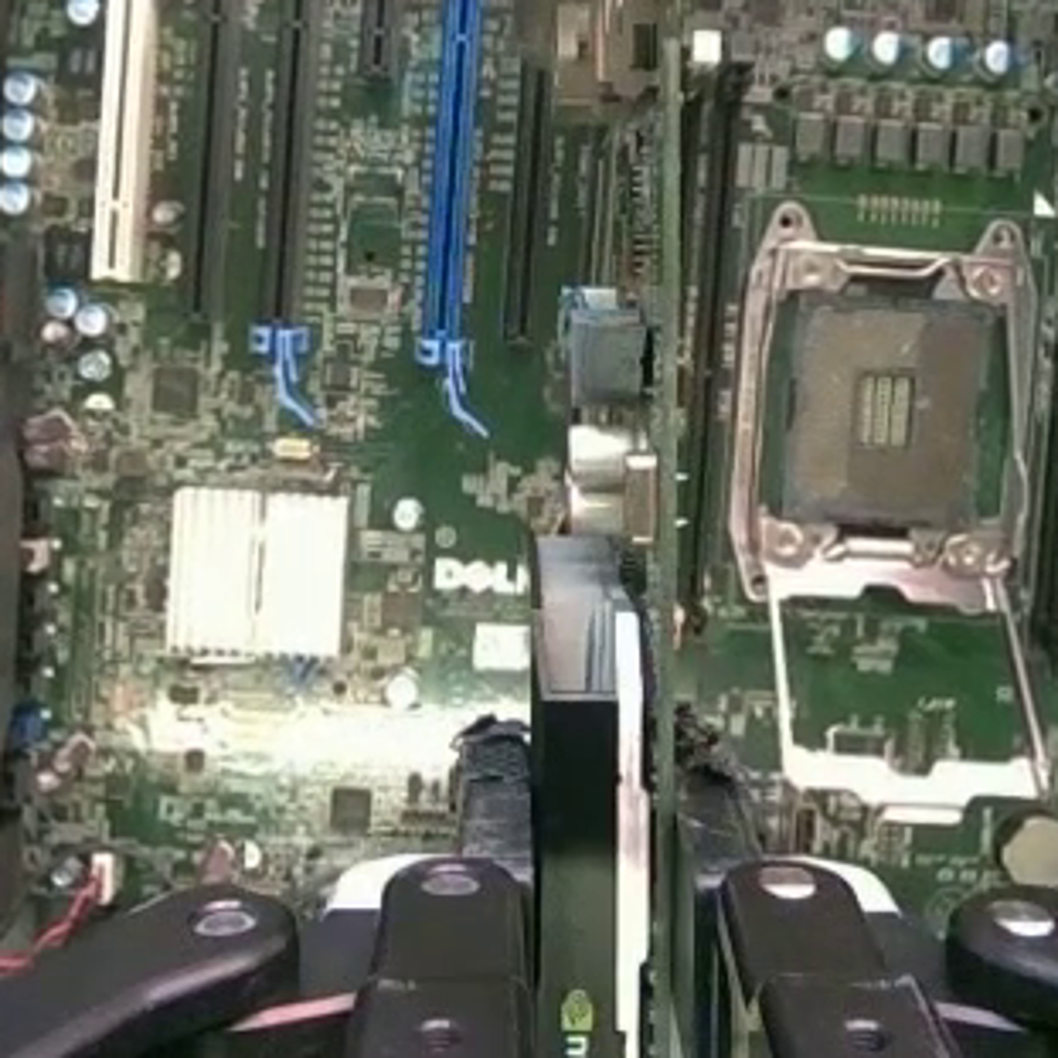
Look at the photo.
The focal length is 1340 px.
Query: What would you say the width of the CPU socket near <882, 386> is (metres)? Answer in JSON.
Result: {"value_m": 0.077}
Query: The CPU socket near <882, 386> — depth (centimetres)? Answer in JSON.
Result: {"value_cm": 34.6}
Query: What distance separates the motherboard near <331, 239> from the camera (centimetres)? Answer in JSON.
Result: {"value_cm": 34.3}
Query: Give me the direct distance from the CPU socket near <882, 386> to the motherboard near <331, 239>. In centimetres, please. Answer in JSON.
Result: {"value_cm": 14.7}
